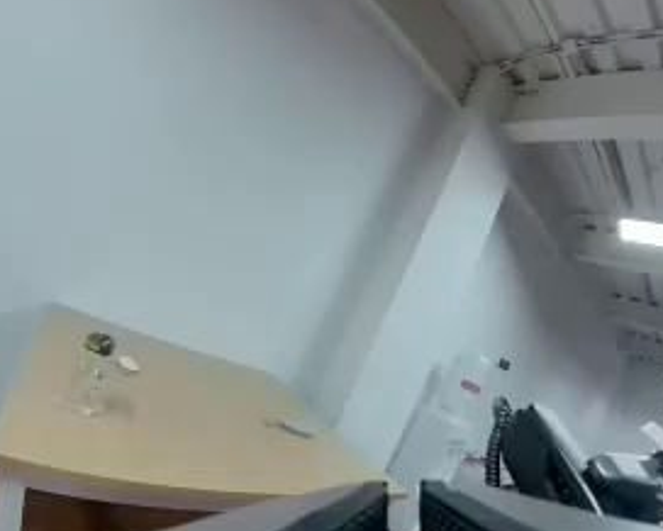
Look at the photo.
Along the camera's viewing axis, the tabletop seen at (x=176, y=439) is 0.7 m out.
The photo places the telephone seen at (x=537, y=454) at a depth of 0.2 m.
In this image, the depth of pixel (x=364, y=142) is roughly 1.7 m.
